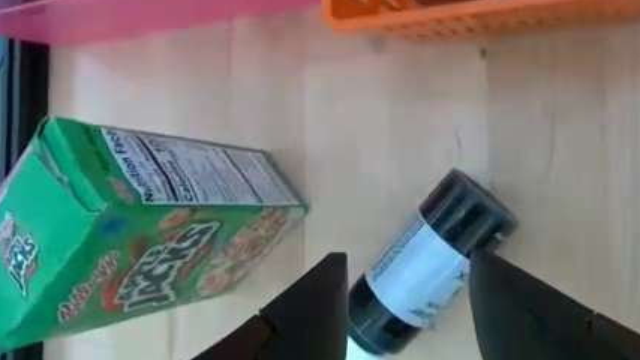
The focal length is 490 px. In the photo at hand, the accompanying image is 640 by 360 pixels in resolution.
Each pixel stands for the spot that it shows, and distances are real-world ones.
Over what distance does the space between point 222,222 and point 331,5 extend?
9.5 centimetres

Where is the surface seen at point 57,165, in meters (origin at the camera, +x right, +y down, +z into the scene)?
(-0.082, -0.004, 0.159)

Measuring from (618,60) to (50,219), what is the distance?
0.213 m

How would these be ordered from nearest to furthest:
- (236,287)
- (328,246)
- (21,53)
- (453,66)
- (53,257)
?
(53,257) < (453,66) < (328,246) < (236,287) < (21,53)

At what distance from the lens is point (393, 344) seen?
195 millimetres

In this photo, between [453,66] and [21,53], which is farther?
[21,53]

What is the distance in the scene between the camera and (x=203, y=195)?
0.188 meters

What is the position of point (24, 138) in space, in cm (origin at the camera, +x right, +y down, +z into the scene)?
(-19.8, -2.8, 34.4)

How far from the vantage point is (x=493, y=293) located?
0.087 m

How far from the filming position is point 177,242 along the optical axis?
0.191 metres

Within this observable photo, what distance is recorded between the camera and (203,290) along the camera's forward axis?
0.800 feet

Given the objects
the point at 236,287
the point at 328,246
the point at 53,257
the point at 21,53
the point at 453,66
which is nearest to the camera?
the point at 53,257

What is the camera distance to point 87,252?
15.9cm

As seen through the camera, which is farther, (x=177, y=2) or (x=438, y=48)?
(x=177, y=2)

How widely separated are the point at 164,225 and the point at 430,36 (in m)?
0.137

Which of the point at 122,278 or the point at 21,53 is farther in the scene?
the point at 21,53

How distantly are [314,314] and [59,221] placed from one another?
4.53 inches

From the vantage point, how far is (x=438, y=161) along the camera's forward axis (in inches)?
8.49

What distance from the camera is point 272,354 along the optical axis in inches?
2.48

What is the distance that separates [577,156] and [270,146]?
150 millimetres

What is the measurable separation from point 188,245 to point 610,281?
6.57 inches

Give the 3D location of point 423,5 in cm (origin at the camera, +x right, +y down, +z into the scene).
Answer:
(4.3, -7.2, 19.9)

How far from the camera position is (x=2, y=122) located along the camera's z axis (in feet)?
1.135
